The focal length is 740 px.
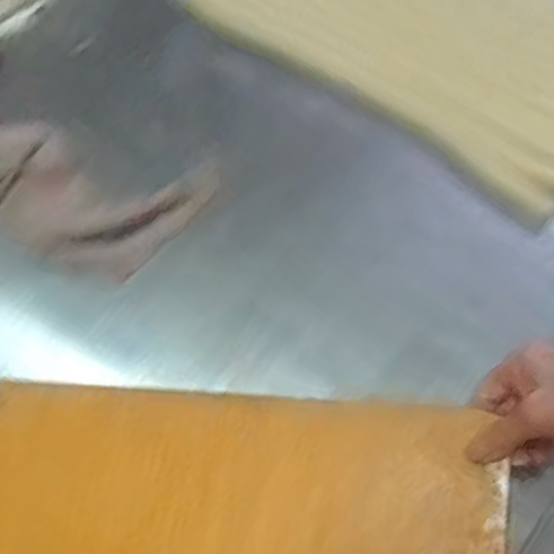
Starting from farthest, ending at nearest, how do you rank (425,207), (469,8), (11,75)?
(11,75)
(469,8)
(425,207)

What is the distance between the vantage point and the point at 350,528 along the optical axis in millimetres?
497

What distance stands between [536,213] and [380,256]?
0.450 feet

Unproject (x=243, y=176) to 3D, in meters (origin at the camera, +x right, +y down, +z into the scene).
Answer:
(-0.027, -0.087, 0.666)

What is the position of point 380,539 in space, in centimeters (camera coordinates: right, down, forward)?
(7.1, 17.7, 48.8)

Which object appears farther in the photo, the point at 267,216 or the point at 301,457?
the point at 267,216

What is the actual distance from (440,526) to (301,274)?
0.832 ft

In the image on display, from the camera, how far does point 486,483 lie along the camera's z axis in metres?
0.48

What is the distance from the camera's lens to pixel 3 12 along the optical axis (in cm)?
78.7

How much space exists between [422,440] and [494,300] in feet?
0.54

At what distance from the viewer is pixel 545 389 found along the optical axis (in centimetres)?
44.5

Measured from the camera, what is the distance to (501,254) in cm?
61.9

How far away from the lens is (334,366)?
2.067ft

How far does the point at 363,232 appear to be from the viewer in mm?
643

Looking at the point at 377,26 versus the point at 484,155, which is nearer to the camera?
the point at 484,155

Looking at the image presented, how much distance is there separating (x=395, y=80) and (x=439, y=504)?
38.9 cm

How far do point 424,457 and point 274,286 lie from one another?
0.22 metres

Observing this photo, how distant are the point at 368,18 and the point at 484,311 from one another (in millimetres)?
307

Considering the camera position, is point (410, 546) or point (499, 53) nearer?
point (410, 546)

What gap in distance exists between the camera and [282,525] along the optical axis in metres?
0.52

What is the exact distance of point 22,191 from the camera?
0.67 meters

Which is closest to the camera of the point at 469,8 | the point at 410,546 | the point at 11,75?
the point at 410,546

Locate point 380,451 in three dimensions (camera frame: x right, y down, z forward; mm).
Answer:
(73, 122, 506)
